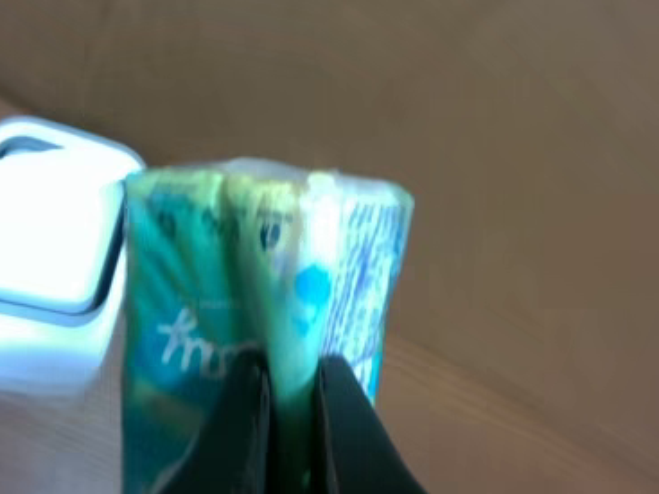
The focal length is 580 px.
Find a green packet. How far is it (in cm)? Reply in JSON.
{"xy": [264, 238], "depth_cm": 8.9}
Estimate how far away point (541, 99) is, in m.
0.27
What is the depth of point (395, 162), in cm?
33.3
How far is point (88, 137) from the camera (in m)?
0.30
